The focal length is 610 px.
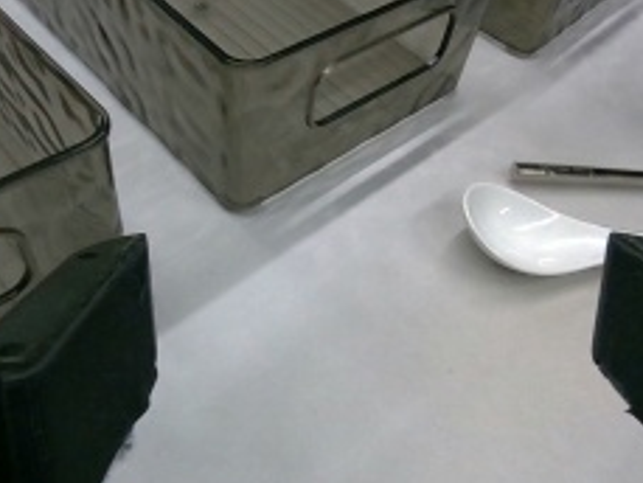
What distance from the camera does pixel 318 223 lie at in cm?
25.5

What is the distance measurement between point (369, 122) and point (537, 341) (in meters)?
0.12

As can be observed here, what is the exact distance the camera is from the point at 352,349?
0.22 metres

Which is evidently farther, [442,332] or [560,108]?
[560,108]

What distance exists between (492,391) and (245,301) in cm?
9.5

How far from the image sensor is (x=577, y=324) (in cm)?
24.0

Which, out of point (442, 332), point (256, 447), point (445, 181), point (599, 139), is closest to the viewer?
point (256, 447)

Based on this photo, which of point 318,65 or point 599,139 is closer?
point 318,65

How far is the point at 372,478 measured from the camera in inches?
7.67

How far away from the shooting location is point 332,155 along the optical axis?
0.27 metres

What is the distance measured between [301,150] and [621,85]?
0.683 feet

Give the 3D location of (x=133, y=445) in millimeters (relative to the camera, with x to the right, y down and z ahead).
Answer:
(-59, 64, 192)

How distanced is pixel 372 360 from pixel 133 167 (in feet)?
0.43

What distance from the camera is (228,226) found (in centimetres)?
24.9

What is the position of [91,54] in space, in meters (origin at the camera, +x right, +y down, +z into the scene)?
(-0.106, -0.087, 0.280)

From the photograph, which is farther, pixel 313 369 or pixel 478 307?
pixel 478 307

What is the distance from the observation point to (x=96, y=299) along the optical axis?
0.254 feet

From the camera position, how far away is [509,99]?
0.32 meters

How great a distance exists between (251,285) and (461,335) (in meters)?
0.08

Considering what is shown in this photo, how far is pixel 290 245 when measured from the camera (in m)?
0.25

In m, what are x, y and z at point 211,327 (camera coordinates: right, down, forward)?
(-0.039, 0.031, 0.221)

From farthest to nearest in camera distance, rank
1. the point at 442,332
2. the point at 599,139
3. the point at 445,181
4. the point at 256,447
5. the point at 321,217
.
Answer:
the point at 599,139
the point at 445,181
the point at 321,217
the point at 442,332
the point at 256,447

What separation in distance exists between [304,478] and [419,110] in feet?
0.62
